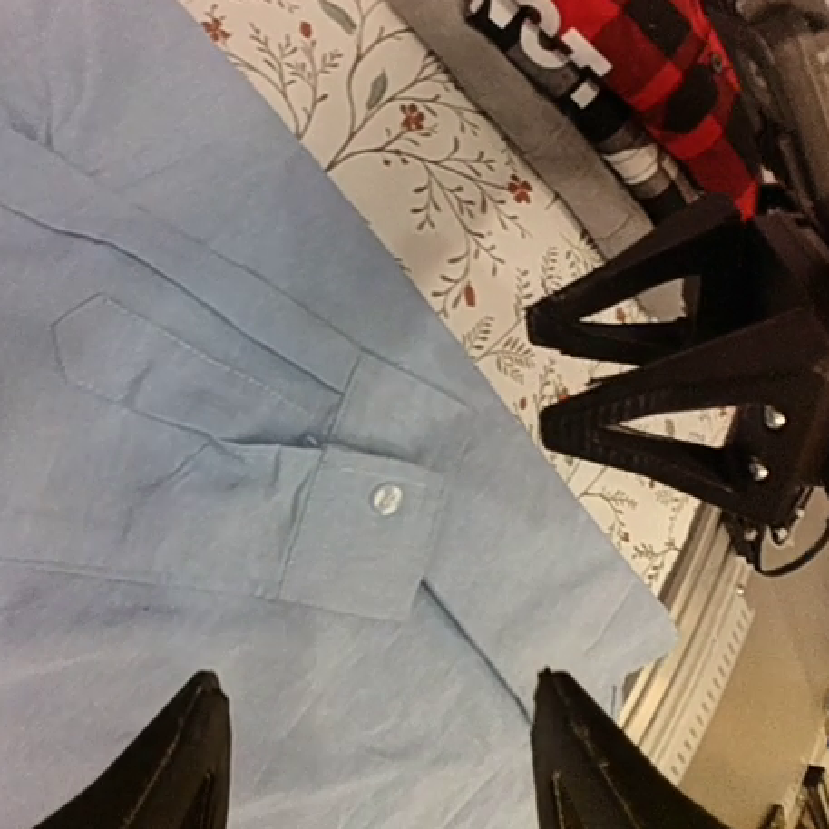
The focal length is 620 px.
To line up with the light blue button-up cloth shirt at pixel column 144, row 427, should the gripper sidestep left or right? Left
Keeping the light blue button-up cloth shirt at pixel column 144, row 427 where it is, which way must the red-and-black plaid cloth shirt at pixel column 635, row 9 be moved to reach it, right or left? Left
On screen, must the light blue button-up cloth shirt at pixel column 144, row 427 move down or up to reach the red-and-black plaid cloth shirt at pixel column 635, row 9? Up
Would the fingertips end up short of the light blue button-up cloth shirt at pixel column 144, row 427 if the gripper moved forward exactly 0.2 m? No
